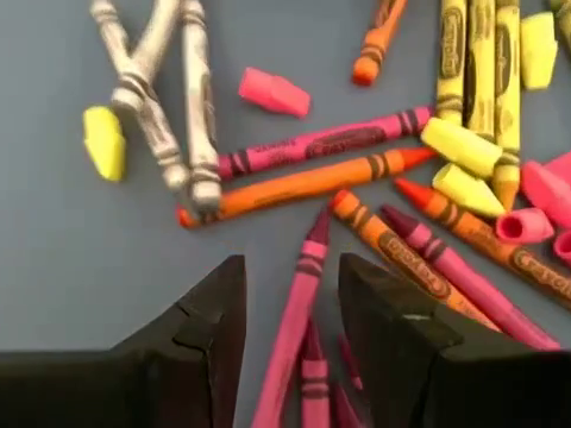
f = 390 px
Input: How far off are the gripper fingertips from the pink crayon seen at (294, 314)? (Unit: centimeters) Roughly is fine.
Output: 2 centimeters
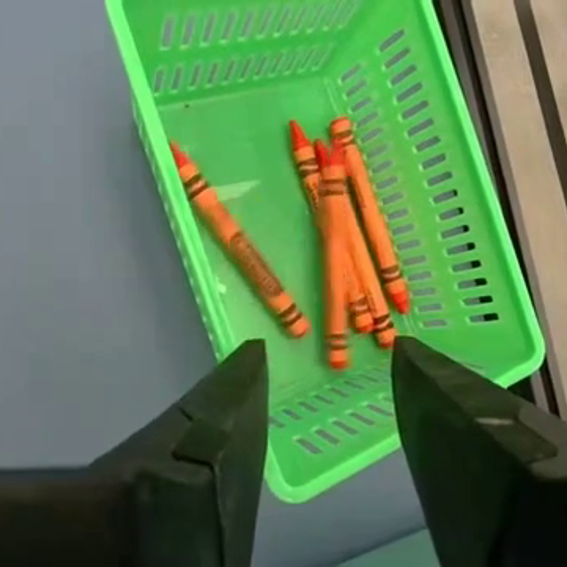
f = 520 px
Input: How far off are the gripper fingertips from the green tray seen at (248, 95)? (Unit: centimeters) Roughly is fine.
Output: 14 centimeters
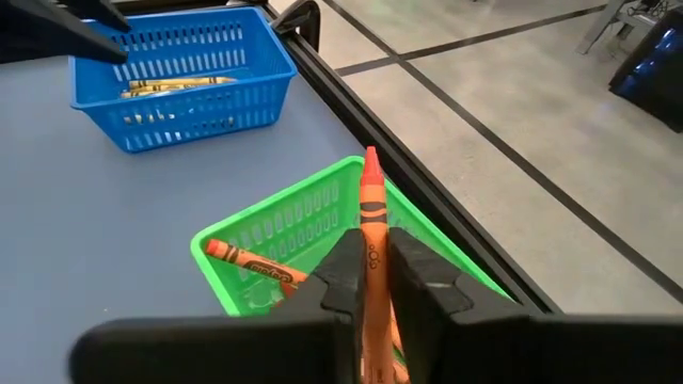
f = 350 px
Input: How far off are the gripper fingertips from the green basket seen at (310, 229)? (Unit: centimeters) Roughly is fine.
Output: 12 centimeters
